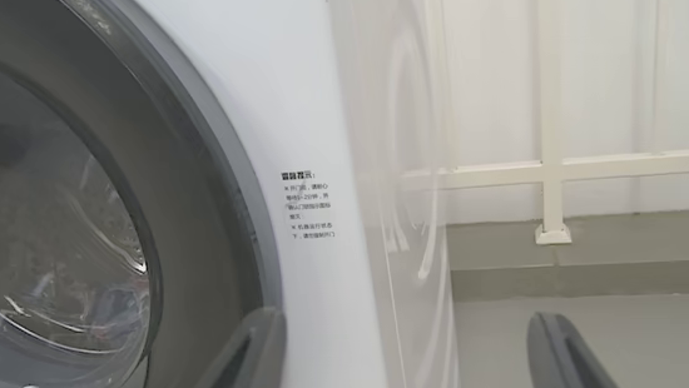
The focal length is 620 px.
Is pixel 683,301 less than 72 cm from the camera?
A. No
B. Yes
A. No
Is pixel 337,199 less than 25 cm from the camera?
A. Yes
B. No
B. No
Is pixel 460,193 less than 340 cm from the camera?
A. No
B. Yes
B. Yes
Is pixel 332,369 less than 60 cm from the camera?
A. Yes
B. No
A. Yes
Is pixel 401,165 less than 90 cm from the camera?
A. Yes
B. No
A. Yes
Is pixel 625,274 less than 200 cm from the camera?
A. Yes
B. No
A. Yes
